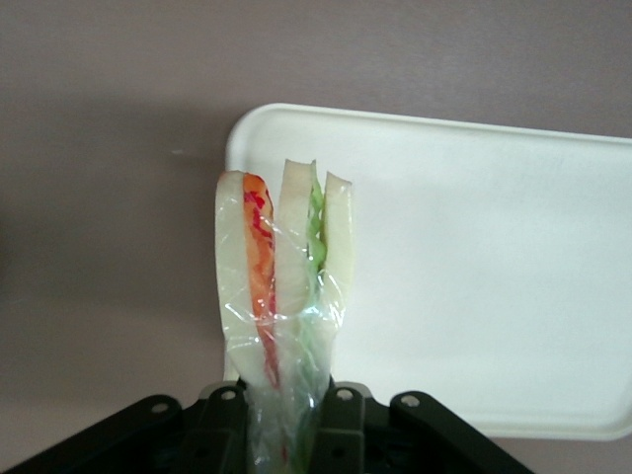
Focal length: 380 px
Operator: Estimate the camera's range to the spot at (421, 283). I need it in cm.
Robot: 30.1cm
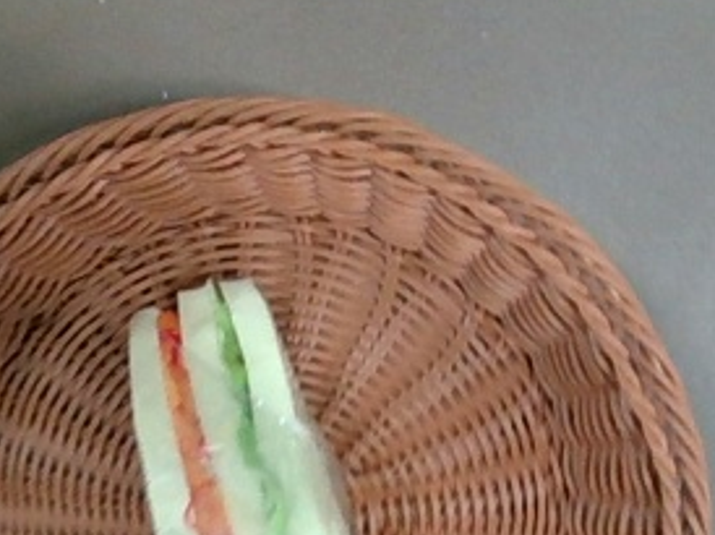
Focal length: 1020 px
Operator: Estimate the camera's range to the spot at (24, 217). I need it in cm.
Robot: 32.1cm
